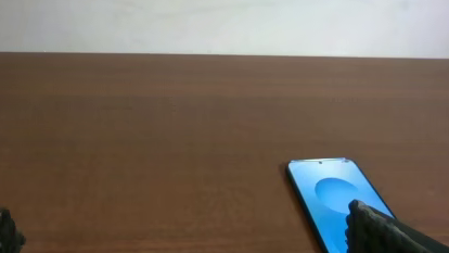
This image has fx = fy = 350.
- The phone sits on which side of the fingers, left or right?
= right
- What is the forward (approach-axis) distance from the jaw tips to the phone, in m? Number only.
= 0.205
